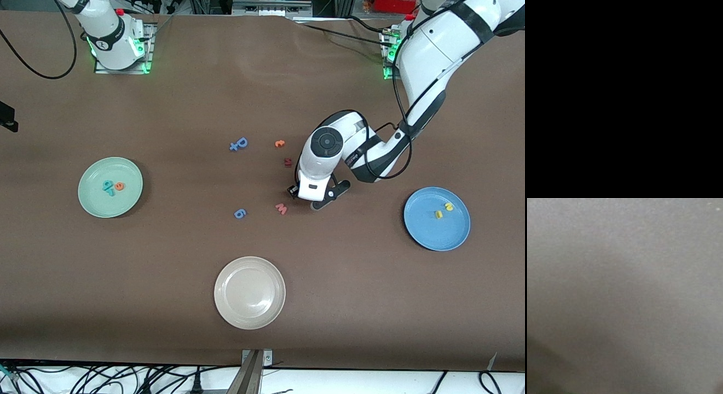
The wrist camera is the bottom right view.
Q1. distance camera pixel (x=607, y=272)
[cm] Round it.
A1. 14 centimeters.

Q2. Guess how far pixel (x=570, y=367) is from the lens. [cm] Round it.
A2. 15 centimeters.

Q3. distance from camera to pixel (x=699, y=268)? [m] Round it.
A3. 0.15 meters.

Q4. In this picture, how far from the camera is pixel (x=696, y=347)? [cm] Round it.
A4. 16 centimeters.

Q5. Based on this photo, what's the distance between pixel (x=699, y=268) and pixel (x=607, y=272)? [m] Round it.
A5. 0.03 meters.

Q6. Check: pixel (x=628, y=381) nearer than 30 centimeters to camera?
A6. Yes.

